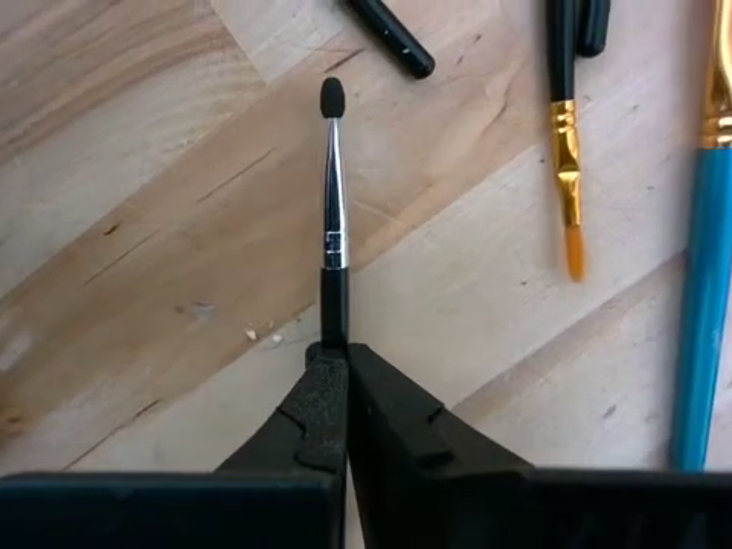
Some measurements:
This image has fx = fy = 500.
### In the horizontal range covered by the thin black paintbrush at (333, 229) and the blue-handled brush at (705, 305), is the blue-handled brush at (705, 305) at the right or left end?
right

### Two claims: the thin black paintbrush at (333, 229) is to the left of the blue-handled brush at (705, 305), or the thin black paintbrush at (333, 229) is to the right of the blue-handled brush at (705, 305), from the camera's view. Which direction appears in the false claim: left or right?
right

